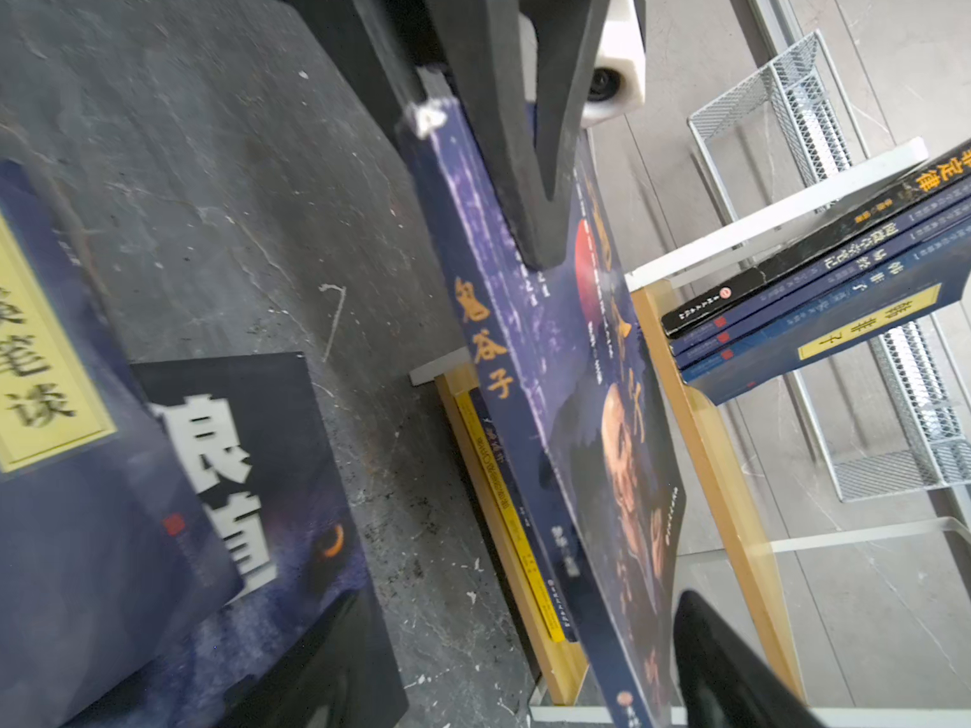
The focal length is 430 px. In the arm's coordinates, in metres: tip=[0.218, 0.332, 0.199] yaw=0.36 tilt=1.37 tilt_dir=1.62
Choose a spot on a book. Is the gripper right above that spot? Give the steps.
Book: pixel (882, 206)
Going straight down, the gripper lands at: (157, 677)
Error right in the image ≈ 0.119 m
Error up in the image ≈ 0.191 m
Image right, in the arm's axes = (cos(yaw), sin(yaw)) = (cos(0.36), sin(0.36)) = (0.936, 0.352)
Image up, in the arm's axes = (-sin(yaw), cos(yaw)) = (-0.352, 0.936)
Move = error right × image right + error up × image up = 0.119 × (0.936, 0.352) + 0.191 × (-0.352, 0.936) = (0.044, 0.221) m
Target = tip + move = (0.218, 0.332) + (0.044, 0.221) = (0.262, 0.553) m
Length of the move = √(0.044² + 0.221²) = 0.225 m
Lined up (within 0.02 m)? 0.225 ≥ 0.02, so no
